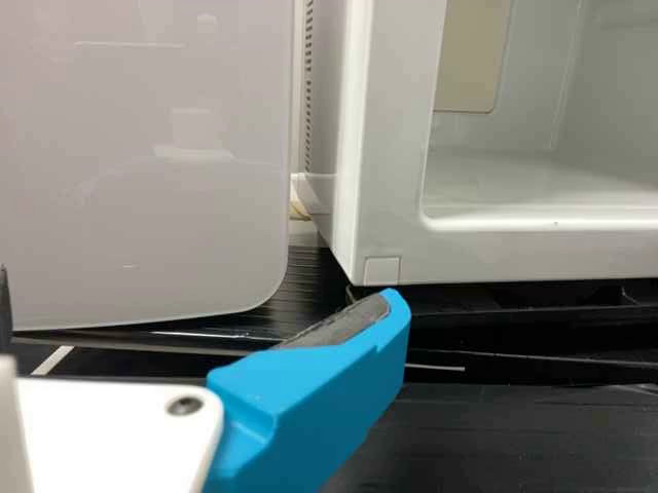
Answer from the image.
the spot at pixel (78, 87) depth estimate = 9.0 inches
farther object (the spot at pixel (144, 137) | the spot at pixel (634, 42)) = the spot at pixel (634, 42)
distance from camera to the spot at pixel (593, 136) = 18.7 inches
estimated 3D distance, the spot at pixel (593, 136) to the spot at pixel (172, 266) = 17.1 inches
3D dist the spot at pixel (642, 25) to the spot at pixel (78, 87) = 18.0 inches
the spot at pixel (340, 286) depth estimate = 14.0 inches
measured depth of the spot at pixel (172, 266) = 10.6 inches
